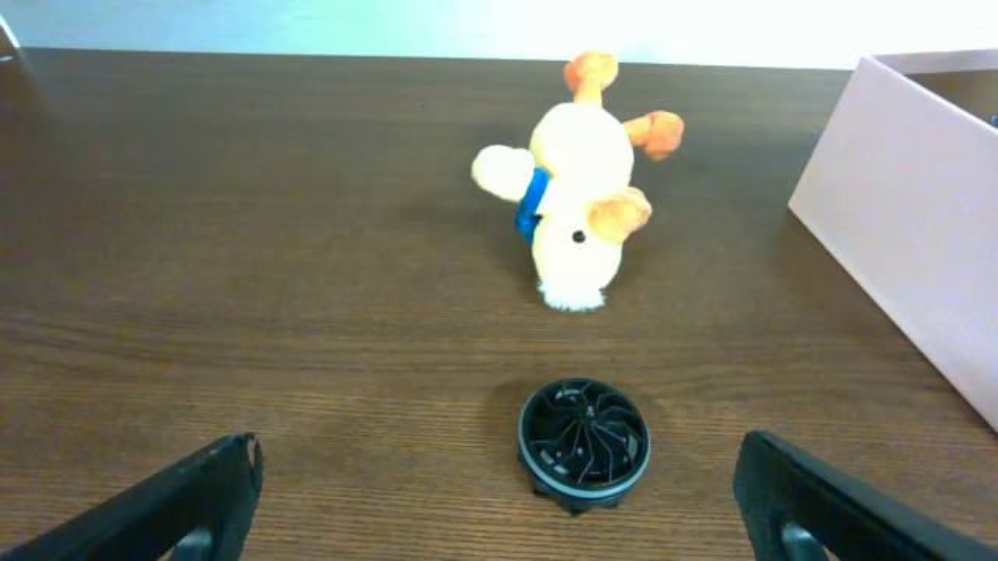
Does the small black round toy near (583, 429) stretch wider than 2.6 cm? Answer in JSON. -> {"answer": true}
